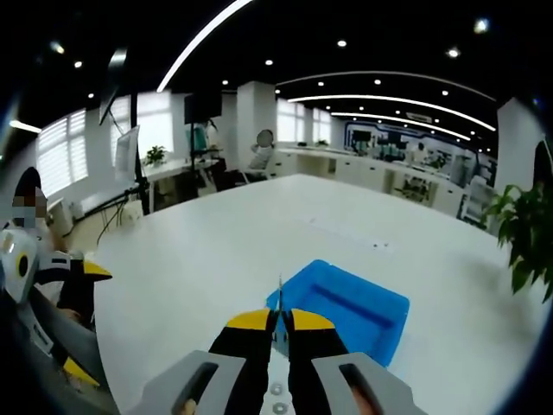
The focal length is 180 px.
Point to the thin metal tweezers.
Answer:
(280, 301)

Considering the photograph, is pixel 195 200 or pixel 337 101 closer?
pixel 195 200

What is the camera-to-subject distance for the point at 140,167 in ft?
2.10

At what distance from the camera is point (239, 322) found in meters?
0.08

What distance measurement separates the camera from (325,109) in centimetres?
495.8

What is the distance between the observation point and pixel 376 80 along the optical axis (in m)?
2.36

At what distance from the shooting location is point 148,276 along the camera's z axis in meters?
0.29

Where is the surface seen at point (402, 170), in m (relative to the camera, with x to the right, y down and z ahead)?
(1.773, -0.724, 2.126)

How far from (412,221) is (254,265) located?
0.58 meters

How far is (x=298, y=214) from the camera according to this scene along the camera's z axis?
0.58 metres

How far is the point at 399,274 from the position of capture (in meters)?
0.31

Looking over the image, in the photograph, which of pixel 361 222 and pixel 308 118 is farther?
pixel 308 118

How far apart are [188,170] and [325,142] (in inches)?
175.12

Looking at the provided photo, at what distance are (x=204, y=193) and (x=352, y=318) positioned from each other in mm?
2317

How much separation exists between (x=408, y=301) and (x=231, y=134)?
486.3 cm

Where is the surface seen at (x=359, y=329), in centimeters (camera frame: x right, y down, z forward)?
(11.6, 15.6, 21.1)

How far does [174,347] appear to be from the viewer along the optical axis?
174mm

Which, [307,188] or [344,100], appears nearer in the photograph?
[307,188]
